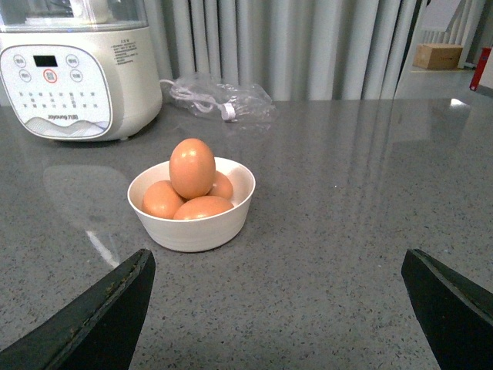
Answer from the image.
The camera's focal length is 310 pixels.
Q: Is the gripper's aim off the round white bowl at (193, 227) by no more than 40 millimeters?
A: No
Q: Do we move right or left to line up with the egg?
A: Left
Q: Does the TCP fall short of the egg after 100 millimeters along its heading?
A: Yes
